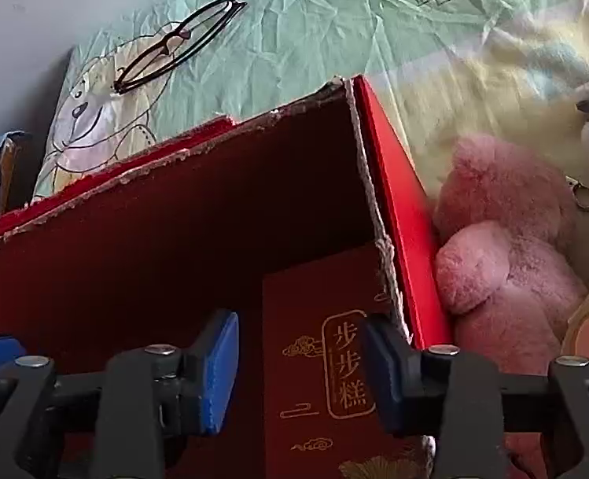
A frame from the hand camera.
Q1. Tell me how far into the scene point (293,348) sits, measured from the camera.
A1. 25.7 centimeters

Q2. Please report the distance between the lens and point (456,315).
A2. 19.5 centimeters

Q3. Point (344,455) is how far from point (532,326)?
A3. 9.3 centimeters

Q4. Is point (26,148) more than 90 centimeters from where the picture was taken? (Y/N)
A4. N

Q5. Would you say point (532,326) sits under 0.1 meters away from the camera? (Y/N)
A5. N

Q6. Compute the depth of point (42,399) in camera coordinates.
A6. 7.9 centimeters

